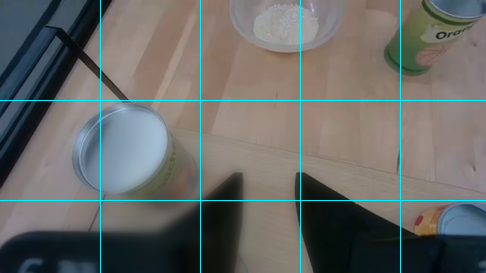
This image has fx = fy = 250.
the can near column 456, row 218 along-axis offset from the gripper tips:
8 centimeters.
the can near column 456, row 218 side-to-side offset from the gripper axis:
Right 17 centimeters.
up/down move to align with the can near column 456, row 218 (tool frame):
Down 8 centimeters.
